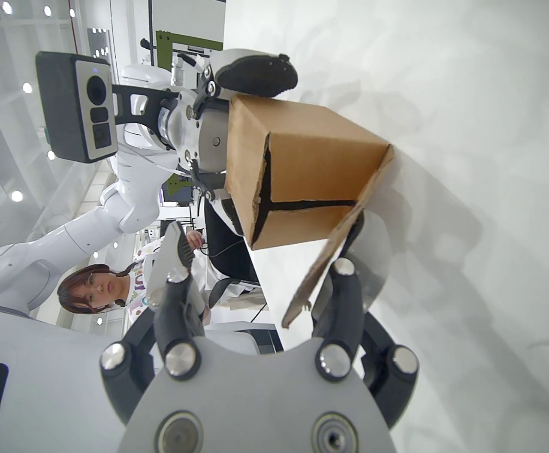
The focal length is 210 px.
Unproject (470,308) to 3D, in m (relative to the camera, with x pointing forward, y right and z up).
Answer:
(0.087, 0.092, -0.044)

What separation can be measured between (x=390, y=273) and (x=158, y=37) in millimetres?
962

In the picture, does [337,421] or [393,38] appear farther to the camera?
[393,38]

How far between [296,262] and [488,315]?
0.589 feet

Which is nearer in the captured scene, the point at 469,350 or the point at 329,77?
the point at 469,350

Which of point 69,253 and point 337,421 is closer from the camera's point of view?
point 337,421

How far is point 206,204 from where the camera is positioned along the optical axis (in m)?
0.694

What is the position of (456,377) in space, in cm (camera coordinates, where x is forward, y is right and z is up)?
(9.2, 9.3, -8.3)

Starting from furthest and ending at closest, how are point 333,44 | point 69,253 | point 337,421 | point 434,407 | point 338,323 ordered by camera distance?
point 69,253, point 333,44, point 434,407, point 338,323, point 337,421

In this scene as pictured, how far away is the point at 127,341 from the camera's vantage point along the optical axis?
72mm

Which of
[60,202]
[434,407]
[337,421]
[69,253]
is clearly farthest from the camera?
[60,202]

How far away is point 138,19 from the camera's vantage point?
12.971 feet

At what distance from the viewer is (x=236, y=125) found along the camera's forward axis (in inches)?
5.24

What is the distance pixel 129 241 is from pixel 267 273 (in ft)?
18.697

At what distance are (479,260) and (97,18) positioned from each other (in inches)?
272.18

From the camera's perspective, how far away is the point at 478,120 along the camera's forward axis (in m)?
0.081

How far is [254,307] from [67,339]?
70.3 centimetres

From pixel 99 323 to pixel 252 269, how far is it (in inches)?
212.66

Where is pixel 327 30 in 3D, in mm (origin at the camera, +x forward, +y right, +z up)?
(159, 45, 149)

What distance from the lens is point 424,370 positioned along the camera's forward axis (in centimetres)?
10.8

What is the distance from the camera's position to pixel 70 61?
0.347ft

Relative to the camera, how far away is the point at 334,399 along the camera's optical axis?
52 mm

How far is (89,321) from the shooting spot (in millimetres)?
4002
